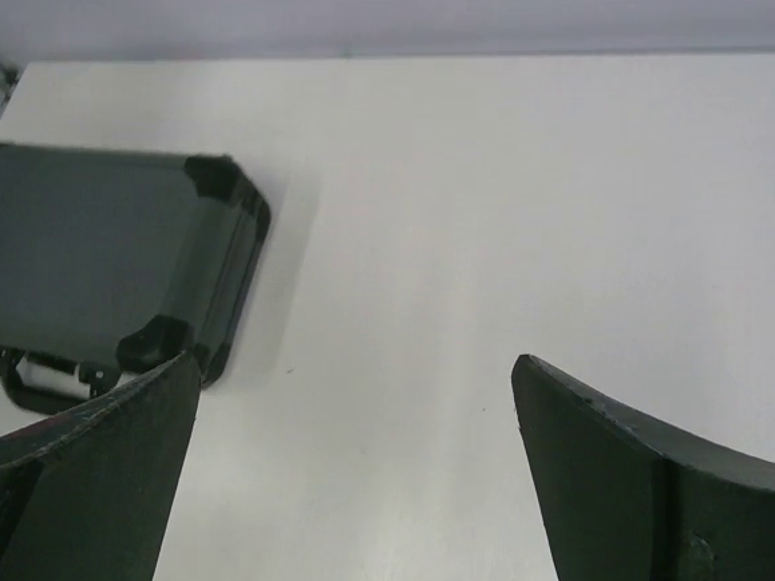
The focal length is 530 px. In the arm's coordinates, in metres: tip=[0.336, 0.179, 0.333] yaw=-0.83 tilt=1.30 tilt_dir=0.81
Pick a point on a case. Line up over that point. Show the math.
Case: pixel (99, 264)
Where the gripper would land: (448, 472)
Offset right in the picture ≈ -0.291 m
Offset up in the picture ≈ 0.172 m
Picture right, in the arm's axes = (cos(yaw), sin(yaw)) = (cos(-0.83), sin(-0.83)) = (0.675, -0.738)
Picture up, in the arm's axes = (-sin(yaw), cos(yaw)) = (0.738, 0.675)
Move = offset right * picture right + offset up * picture up = -0.291 * (0.675, -0.738) + 0.172 * (0.738, 0.675) = (-0.069, 0.331) m
Target = tip + move = (0.336, 0.179) + (-0.069, 0.331) = (0.267, 0.510) m
Length of the move = sqrt((-0.069)^2 + 0.331^2) = 0.338 m
Lined up already (within 0.02 m)? 0.338 >= 0.02, so no
